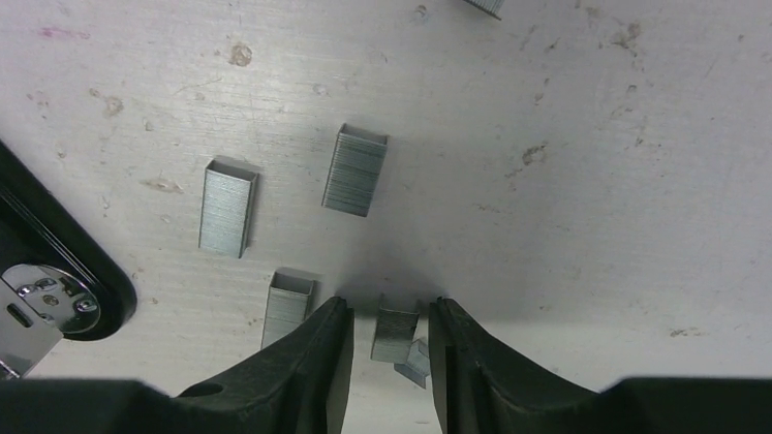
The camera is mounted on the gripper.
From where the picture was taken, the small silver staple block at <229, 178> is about 12 centimetres away.
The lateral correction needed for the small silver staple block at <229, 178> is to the left.
